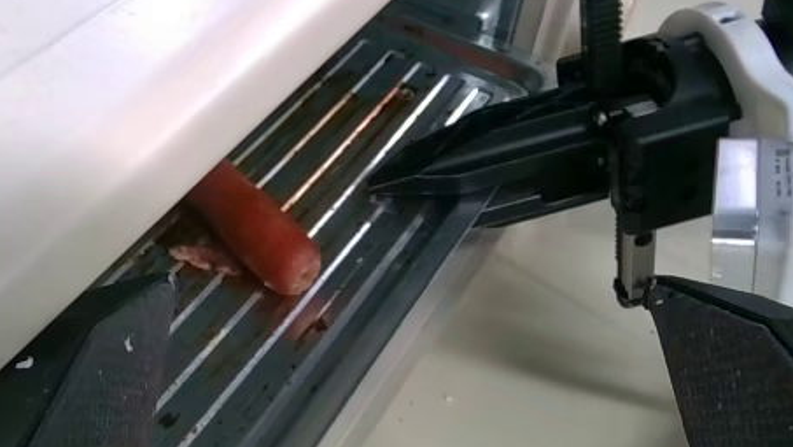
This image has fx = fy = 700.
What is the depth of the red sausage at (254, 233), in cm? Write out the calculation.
Real size ~ 2.1 cm
Endpoints: (232, 257), (280, 208)
Size in pixels = sqrt((280 - 232)**2 + (257 - 208)**2) = 69 px
Distance from the camera = focal length * real size / size in pixels = 700 * 2.1 / 69 = 21.3 cm
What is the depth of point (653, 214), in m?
0.201
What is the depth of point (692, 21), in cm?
20.0
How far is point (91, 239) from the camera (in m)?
0.079
